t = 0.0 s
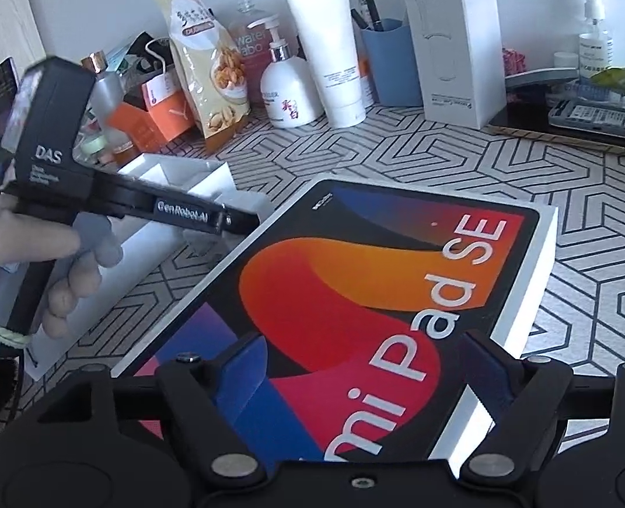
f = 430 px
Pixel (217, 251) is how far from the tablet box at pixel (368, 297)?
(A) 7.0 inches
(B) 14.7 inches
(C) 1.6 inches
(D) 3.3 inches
A
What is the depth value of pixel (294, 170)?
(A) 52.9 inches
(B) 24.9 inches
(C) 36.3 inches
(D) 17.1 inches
D
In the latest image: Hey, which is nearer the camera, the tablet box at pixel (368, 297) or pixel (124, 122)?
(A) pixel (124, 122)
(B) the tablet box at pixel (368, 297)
B
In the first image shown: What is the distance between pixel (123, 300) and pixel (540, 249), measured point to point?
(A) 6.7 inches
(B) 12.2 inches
B
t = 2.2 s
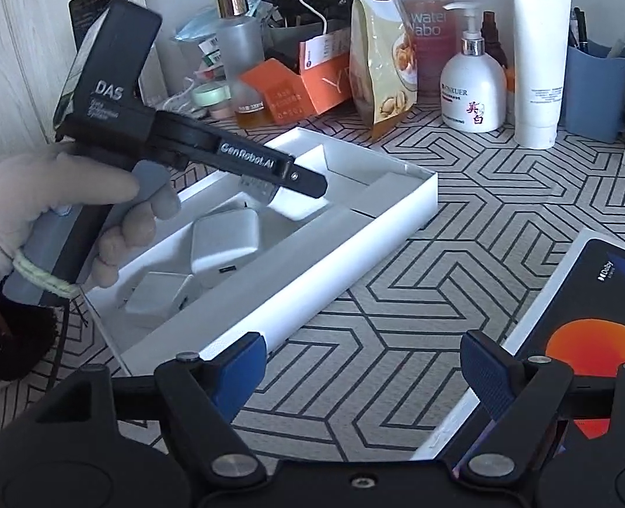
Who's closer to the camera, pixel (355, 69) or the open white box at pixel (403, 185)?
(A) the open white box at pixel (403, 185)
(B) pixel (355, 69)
A
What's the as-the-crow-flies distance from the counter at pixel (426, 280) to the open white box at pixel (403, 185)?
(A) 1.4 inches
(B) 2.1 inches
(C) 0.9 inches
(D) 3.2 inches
D
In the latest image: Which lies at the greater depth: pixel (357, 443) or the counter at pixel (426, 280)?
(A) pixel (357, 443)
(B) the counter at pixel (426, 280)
B
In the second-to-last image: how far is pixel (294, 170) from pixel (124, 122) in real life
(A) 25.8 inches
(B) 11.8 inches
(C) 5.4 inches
B
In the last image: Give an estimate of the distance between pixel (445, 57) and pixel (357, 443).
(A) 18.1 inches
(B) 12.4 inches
A
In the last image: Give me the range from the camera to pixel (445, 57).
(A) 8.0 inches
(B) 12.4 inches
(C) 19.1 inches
C
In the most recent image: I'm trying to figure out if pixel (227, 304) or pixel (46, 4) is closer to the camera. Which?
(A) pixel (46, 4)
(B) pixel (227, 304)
B
